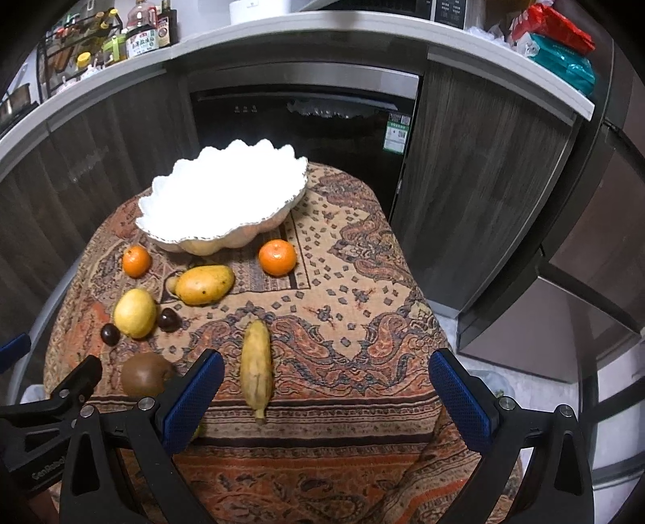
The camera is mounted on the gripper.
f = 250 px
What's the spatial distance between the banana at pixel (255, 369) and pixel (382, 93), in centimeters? ~49.8 centimetres
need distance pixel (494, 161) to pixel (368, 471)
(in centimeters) Approximately 54.6 centimetres.
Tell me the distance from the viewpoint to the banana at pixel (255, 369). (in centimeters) Its depth is about 21.3 centimetres.
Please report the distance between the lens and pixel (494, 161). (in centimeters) Roughly 37.6 centimetres from the viewpoint.
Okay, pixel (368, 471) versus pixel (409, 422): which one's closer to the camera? Pixel (368, 471).
